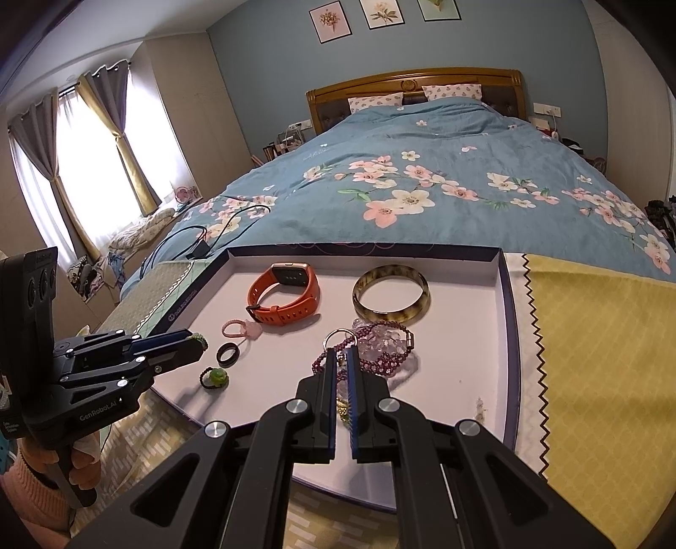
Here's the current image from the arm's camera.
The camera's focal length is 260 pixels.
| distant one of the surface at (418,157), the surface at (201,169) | surface at (201,169) |
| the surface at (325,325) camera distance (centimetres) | 20.6 |
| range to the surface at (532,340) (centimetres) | 14.3 |
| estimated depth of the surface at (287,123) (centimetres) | 217.0 |
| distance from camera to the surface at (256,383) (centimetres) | 17.9 |
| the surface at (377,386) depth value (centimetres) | 9.3 |
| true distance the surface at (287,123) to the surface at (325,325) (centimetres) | 265.9 |
